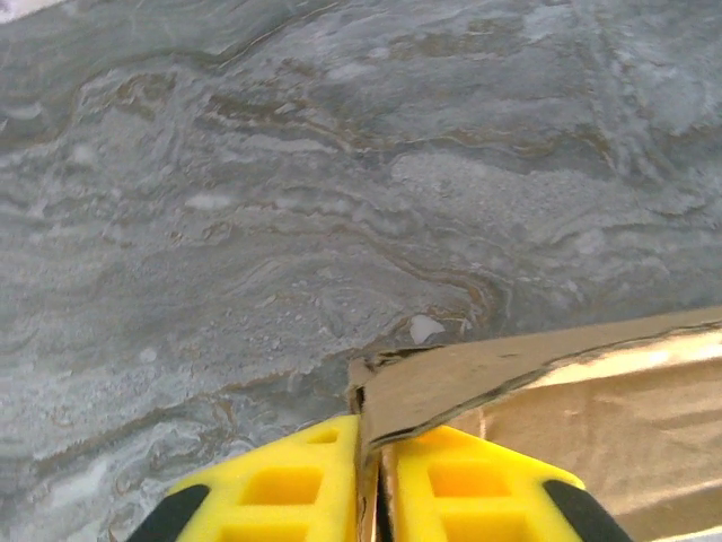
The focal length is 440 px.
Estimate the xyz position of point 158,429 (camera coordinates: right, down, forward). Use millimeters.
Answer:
(-128, 97, 270)

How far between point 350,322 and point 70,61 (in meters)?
0.329

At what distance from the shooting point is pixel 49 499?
0.257 metres

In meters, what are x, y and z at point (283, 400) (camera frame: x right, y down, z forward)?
(-0.051, 0.080, 0.275)

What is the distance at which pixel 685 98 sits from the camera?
34.9 centimetres

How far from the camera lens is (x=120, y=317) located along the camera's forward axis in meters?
0.294

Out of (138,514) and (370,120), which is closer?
(138,514)

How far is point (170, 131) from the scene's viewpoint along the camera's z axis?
0.345 meters

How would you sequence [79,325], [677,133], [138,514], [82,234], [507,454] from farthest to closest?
[677,133] > [82,234] > [79,325] > [138,514] > [507,454]

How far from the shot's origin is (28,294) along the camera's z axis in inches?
11.83

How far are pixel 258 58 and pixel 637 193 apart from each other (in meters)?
0.317

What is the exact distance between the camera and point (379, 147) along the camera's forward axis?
33.7cm

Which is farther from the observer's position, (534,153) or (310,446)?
(534,153)

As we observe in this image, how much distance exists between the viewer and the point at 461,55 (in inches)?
14.42

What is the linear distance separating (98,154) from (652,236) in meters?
0.414

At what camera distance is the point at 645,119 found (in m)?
0.343

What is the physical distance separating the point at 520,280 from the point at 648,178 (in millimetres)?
130
